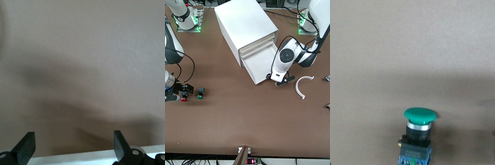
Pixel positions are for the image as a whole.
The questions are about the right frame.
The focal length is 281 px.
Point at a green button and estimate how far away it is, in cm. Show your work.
Position in the image: (417, 142)
Opposite edges: (399, 139), (430, 145)
Apparent size = √((430 - 399)² + (145 - 139)²) = 32 px
Real size ≈ 3.8 cm
Distance from the camera = focal length · real size / apparent size = 281 · 3.8 / 32 = 33.4 cm
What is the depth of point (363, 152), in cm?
36.4
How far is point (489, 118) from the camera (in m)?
0.342
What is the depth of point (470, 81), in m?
0.341
